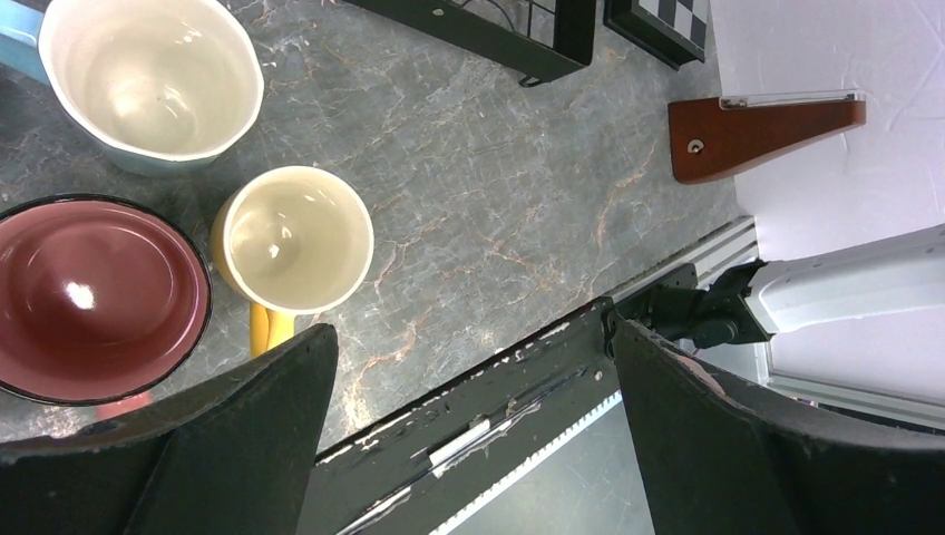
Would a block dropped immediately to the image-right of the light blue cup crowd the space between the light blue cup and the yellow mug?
yes
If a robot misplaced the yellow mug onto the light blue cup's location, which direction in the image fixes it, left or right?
right
